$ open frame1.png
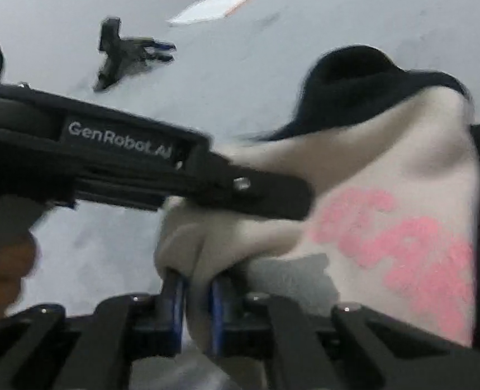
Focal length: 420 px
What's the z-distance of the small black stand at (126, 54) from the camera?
908 millimeters
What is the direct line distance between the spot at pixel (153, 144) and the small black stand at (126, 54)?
863 millimeters
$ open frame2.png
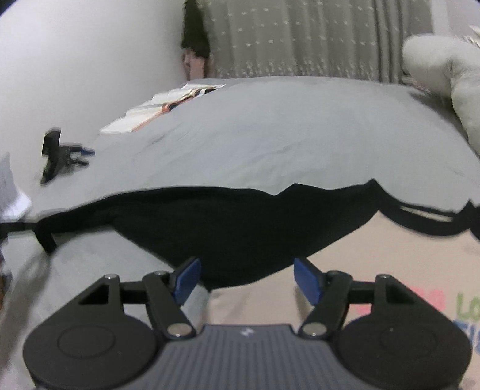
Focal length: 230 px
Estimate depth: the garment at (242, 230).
227 millimeters
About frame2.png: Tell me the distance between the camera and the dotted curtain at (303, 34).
1681 millimeters
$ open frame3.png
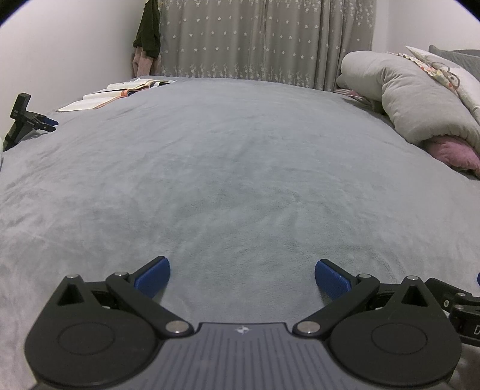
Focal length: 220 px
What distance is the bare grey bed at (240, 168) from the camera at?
252 millimeters
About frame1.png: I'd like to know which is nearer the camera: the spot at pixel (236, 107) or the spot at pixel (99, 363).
the spot at pixel (99, 363)
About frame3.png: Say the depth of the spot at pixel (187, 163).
254 millimeters
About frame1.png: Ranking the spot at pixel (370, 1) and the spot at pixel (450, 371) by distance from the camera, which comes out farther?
the spot at pixel (370, 1)
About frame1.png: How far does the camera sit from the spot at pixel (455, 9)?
491 millimeters
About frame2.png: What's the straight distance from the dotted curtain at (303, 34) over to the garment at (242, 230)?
2198 millimeters
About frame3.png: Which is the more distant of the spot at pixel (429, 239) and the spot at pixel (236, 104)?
the spot at pixel (236, 104)
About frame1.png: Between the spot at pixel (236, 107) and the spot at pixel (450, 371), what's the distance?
490 millimeters
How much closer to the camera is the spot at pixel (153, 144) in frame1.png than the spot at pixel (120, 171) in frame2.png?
302 millimeters
